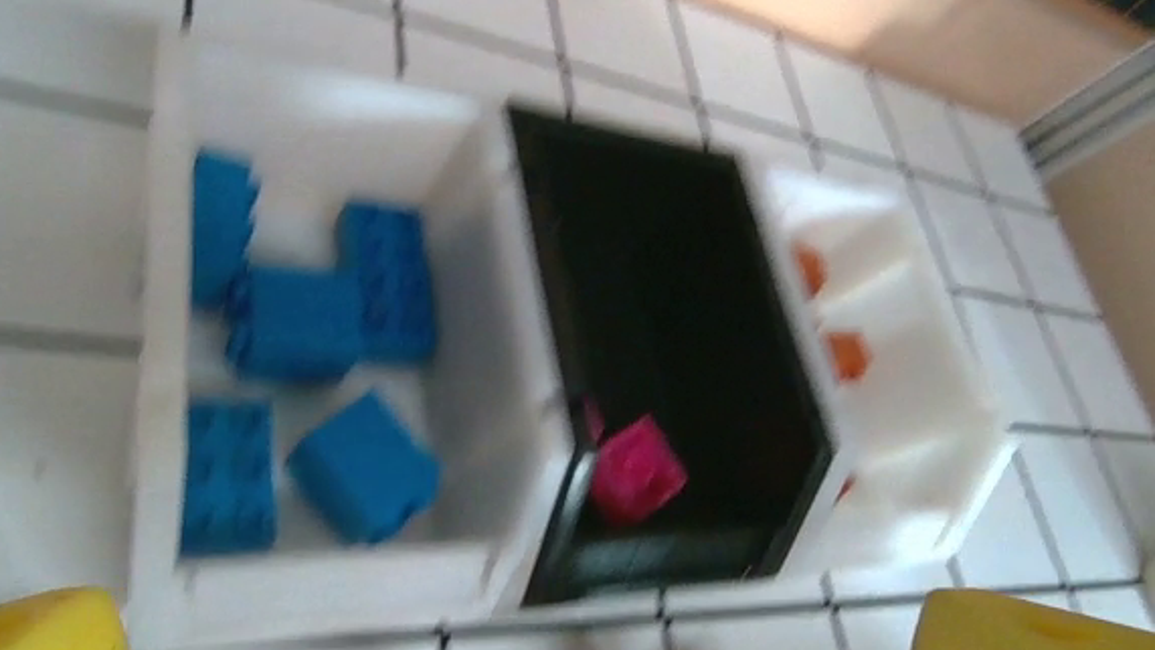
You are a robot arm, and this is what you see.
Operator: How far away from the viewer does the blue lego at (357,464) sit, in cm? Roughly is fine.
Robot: 26 centimetres.
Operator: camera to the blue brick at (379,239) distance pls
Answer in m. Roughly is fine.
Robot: Maybe 0.32 metres.
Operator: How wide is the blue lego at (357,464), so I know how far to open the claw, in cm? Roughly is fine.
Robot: 4 centimetres, roughly.
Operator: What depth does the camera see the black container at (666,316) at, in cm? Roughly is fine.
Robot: The black container at (666,316) sits about 38 centimetres away.
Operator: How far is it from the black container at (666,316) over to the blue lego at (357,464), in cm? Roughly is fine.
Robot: approx 18 centimetres
